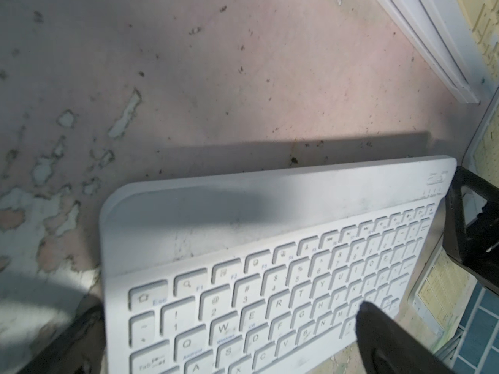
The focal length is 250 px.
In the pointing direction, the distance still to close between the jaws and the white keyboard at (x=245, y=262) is 3 centimeters.
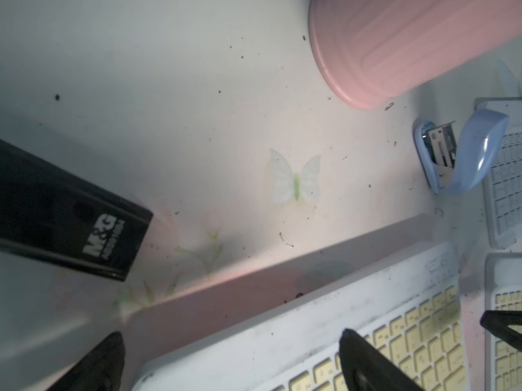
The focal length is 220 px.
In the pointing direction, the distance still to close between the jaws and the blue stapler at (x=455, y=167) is 11 centimeters.
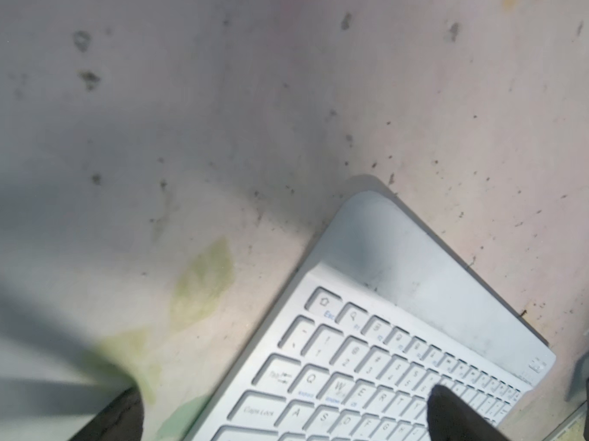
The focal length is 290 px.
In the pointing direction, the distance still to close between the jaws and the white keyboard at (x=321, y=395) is 2 centimeters.
